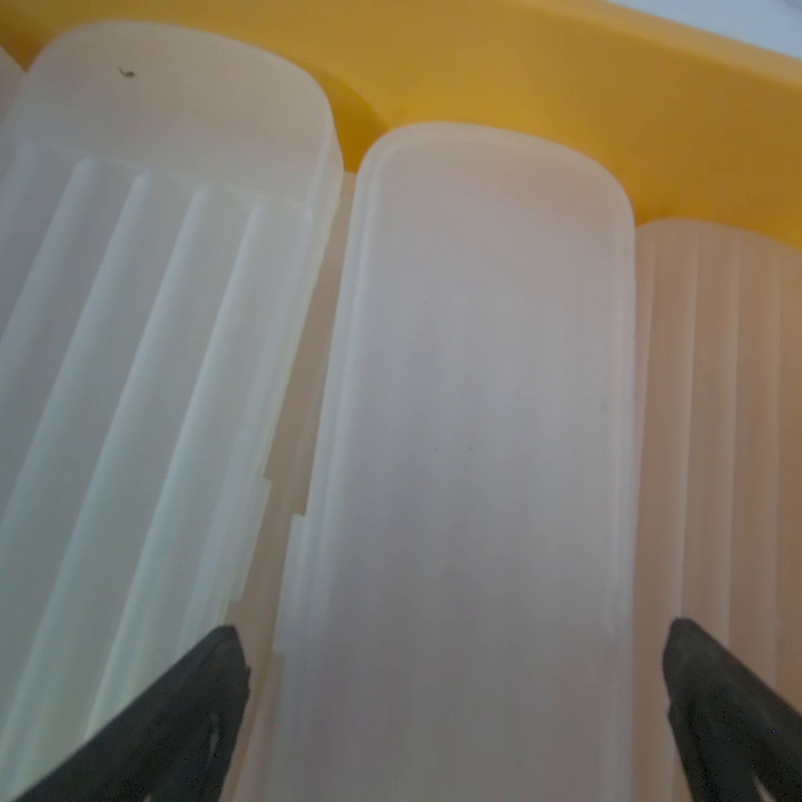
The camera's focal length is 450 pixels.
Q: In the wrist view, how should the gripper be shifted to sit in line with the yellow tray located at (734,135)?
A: 7.9 cm right / 9.2 cm up.
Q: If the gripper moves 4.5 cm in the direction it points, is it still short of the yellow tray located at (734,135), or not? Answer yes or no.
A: Yes.
